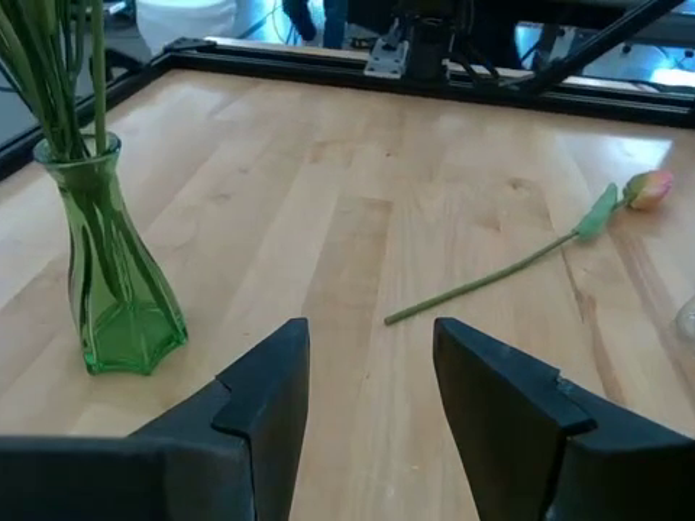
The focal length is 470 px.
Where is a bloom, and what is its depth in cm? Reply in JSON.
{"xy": [647, 187], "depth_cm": 42.8}
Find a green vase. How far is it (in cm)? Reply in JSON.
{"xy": [129, 323], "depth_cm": 25.7}
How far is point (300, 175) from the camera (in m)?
0.46
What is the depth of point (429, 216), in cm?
41.2
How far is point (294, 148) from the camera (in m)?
0.50
